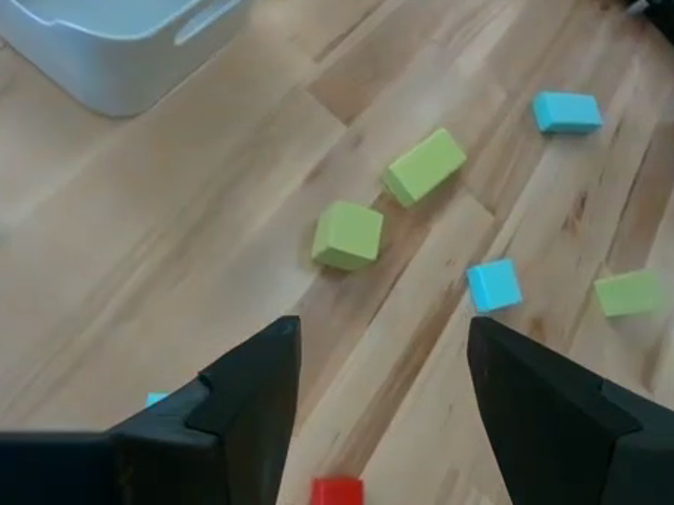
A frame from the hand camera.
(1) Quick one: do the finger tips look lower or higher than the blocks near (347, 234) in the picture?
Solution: lower
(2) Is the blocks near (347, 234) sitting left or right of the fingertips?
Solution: left
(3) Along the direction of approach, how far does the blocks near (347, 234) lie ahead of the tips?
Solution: 16.5 centimetres
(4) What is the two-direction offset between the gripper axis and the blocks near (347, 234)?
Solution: left: 1.2 centimetres, then down: 2.5 centimetres
